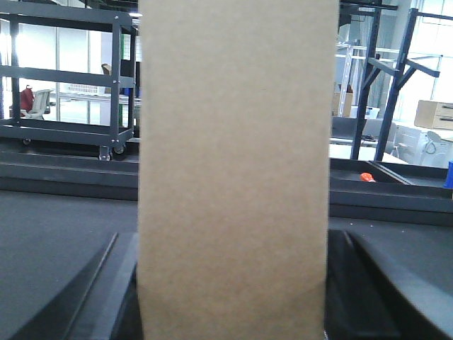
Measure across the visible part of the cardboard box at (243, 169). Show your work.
Actual size ≈ 5.1 cm
Edge pixels: (139, 169), (328, 170)
Apparent size = √((328 − 139)² + (170 − 169)²) = 189 px
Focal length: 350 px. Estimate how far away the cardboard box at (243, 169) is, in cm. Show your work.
Depth = focal length × actual size ÷ apparent size = 350 × 5.1 ÷ 189 = 9.4 cm
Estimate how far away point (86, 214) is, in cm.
94.1
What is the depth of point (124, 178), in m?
1.029
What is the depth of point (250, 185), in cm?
9.3
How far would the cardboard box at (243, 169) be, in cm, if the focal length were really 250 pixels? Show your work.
Depth = focal length × actual size ÷ apparent size = 250 × 5.1 ÷ 189 = 6.7 cm
